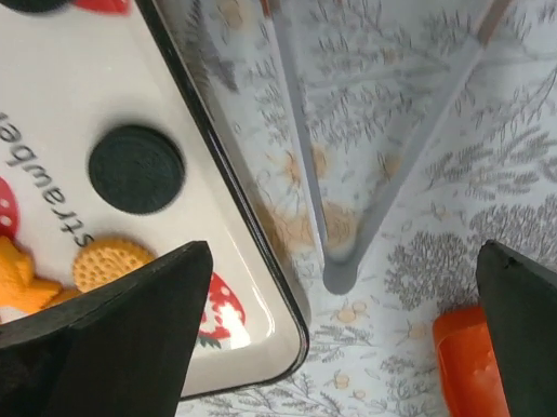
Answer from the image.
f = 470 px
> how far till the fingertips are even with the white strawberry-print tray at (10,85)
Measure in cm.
Still 9.5 cm.
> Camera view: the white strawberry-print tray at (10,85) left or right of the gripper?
Confirmed: left.
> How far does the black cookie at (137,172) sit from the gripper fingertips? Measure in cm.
About 12.7 cm from the black cookie at (137,172).
